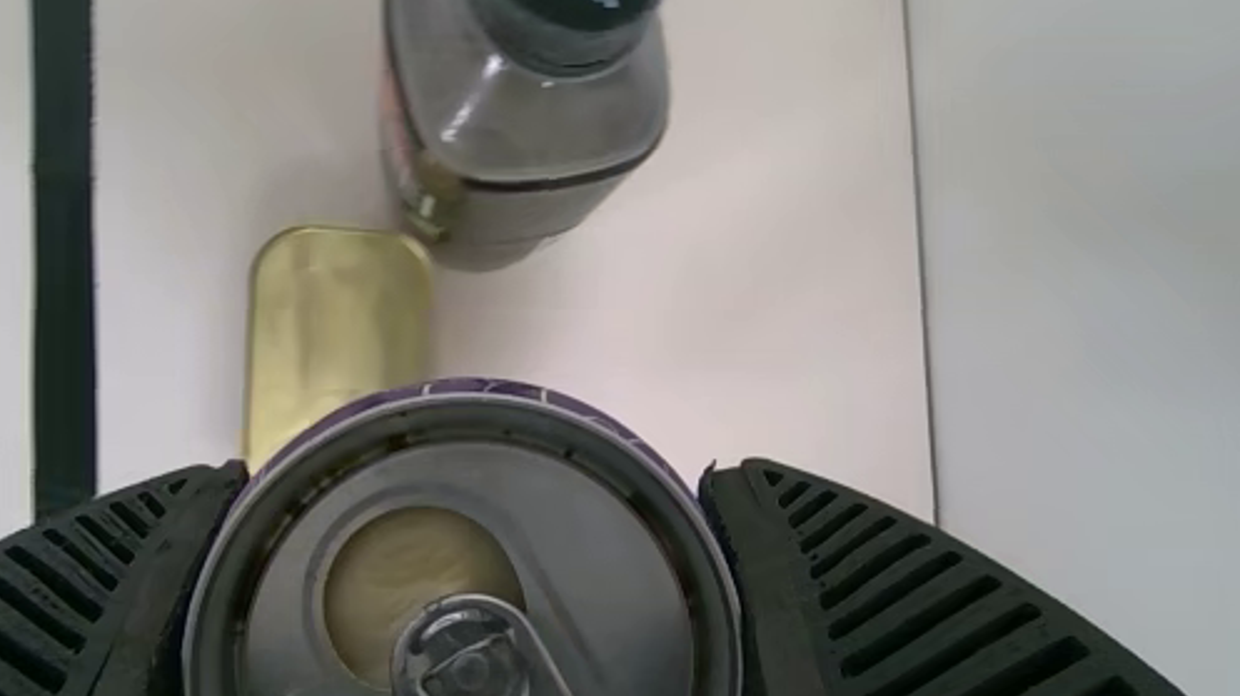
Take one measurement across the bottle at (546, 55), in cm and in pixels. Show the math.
Physical span: about 6.4 cm
Edges: (388, 53), (665, 58)
Span in pixels = sqrt((665 - 388)^2 + (58 - 53)^2) = 277 px
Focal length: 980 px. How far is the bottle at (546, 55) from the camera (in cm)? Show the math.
Distance = focal length * physical span / span in pixels = 980 * 6.4 / 277 = 22.6 cm
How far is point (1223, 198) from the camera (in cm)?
25.5
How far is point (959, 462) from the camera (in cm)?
36.8
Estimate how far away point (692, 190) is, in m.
0.364
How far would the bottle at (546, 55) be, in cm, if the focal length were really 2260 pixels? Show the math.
Distance = focal length * physical span / span in pixels = 2260 * 6.4 / 277 = 52.2 cm
